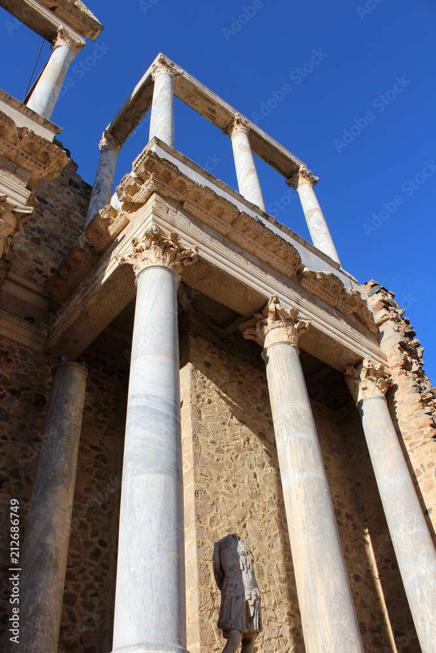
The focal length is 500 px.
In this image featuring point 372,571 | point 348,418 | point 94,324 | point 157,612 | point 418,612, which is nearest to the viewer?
point 157,612

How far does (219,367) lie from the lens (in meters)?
8.43

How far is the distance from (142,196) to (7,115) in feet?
6.13

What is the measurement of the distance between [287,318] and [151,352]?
115 inches

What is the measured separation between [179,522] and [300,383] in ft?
10.1

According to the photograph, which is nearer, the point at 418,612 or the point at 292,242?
the point at 418,612

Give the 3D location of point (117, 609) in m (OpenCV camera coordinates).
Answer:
(-0.74, 2.08, 3.63)

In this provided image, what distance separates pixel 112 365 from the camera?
8688 millimetres

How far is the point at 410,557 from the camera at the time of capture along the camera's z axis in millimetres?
6621

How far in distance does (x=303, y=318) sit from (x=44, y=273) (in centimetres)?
465

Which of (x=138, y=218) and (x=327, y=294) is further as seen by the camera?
(x=327, y=294)

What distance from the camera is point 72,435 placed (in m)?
6.67

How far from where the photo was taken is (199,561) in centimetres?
585

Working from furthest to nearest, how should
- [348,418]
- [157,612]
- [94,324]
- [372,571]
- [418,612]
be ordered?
1. [348,418]
2. [372,571]
3. [94,324]
4. [418,612]
5. [157,612]

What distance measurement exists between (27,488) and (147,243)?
11.7 feet

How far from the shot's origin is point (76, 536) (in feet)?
21.6

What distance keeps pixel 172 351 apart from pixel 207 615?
2961 millimetres

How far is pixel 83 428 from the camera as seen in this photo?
24.9 feet

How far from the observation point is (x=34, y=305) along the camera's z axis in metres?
8.18

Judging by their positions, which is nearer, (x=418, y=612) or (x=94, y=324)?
(x=418, y=612)

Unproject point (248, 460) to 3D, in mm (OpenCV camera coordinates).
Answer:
(468, 2080, 7723)

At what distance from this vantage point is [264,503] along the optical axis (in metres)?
7.48

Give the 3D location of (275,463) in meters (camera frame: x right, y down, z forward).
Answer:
(0.96, 2.29, 8.26)
